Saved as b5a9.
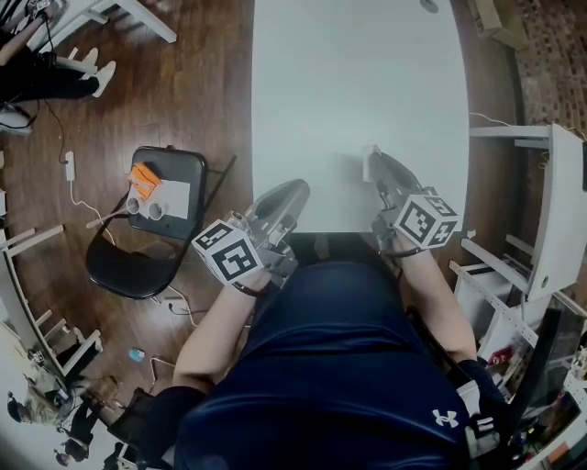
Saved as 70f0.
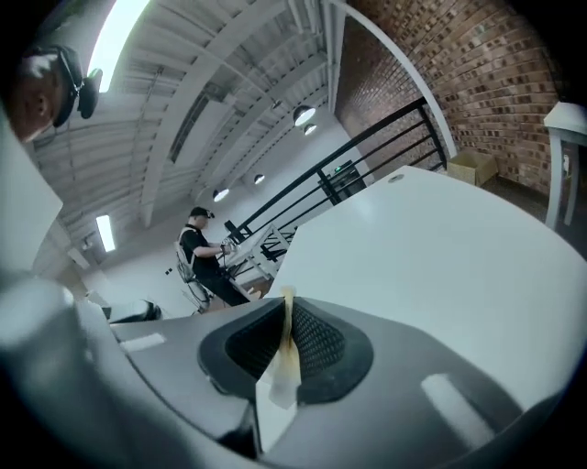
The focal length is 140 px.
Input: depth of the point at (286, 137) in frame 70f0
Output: 15.8 ft
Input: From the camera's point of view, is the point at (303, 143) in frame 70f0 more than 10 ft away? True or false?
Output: True
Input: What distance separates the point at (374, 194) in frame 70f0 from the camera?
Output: 1.4 ft
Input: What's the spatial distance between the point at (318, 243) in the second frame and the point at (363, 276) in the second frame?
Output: 0.7 ft
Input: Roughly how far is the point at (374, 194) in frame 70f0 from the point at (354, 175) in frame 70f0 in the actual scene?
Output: 19.0 ft
